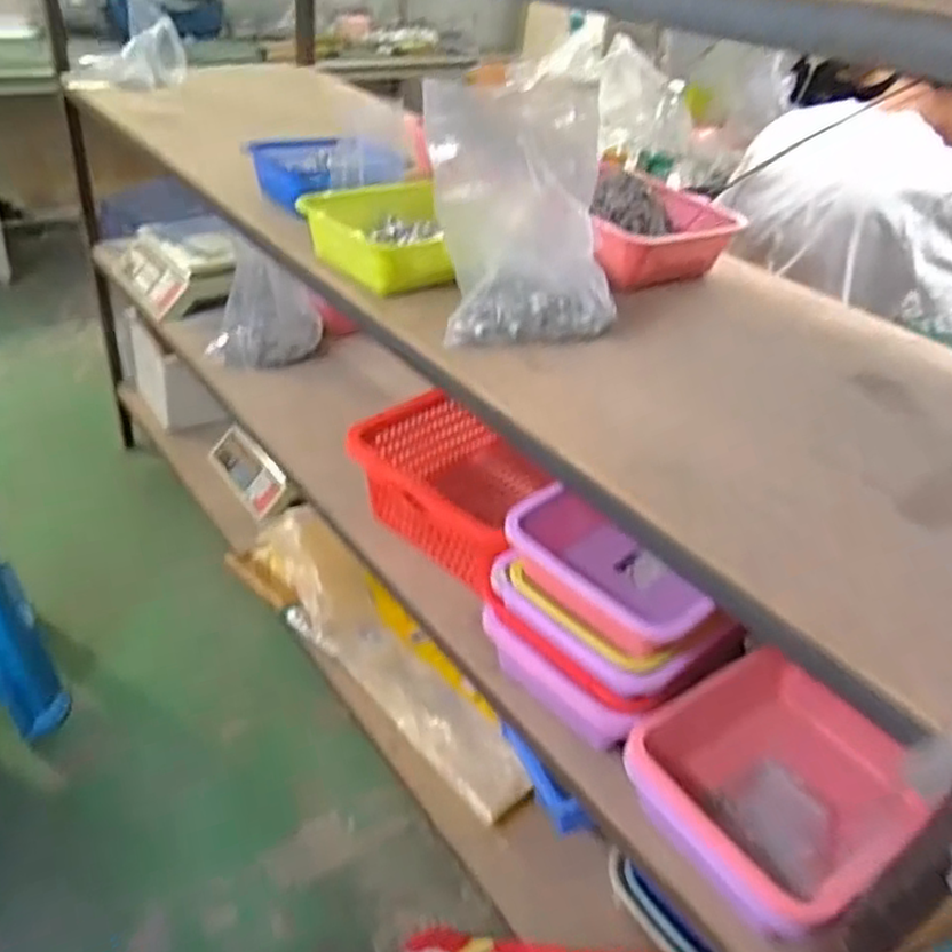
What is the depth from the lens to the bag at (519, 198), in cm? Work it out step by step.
Edge pixels: (504, 85), (529, 344)
Actual size parallel to the image plane ≈ 27.8 cm
Size in the image = √((529 − 504)² + (344 − 85)²) = 260 px
Focal length ≈ 800 px
Distance from the camera = focal length × actual size / size in the image = 800 × 27.8 / 260 = 85.5 cm
